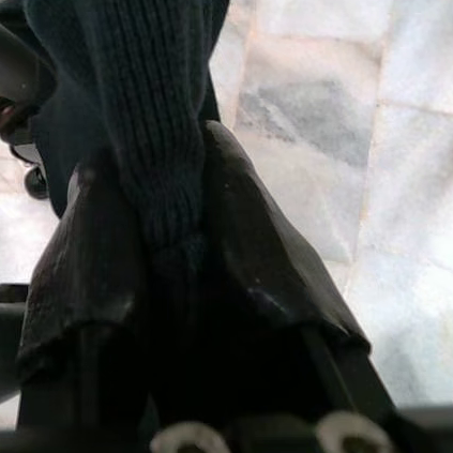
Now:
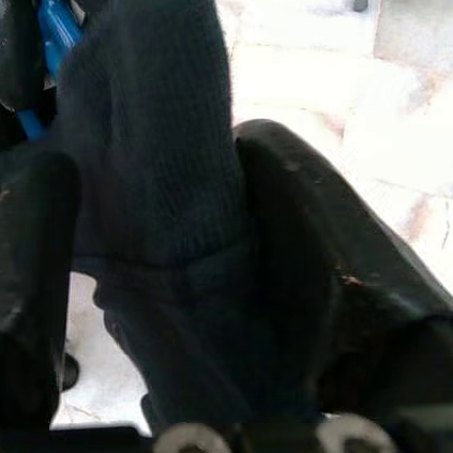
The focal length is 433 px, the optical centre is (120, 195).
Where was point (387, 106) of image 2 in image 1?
[429, 30]
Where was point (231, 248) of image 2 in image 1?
moved
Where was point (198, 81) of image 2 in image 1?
moved
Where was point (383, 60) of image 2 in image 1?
out of view
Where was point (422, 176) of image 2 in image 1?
out of view
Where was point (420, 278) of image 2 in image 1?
on the gripper
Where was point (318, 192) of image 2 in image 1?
on the gripper
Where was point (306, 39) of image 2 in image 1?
out of view
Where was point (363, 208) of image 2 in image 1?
on the gripper
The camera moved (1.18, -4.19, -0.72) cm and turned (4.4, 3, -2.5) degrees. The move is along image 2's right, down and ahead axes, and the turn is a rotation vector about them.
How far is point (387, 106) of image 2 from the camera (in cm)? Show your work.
Same point in image 1: (429, 30)
Lens distortion: small
Corrected for the turn = (429, 30) rotated by (-4.4, -3, 2.5) degrees = (395, 84)
Disparity in y = 84 - 106 = -22 px
Pixels from centre = 84 - 195 = -111 px
Depth = (focal length · move down - pixels from centre · move ahead) / disparity = (433 · (-4.19) - (-111) · (-0.72)) / (-22) = (-1814.27 - 79.92) / (-22) = -1894.19 / (-22) = 86.1 cm
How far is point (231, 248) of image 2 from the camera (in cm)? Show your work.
Same point in image 1: it moved, so can't triangulate
Depth by eye ≈ 7.7 cm
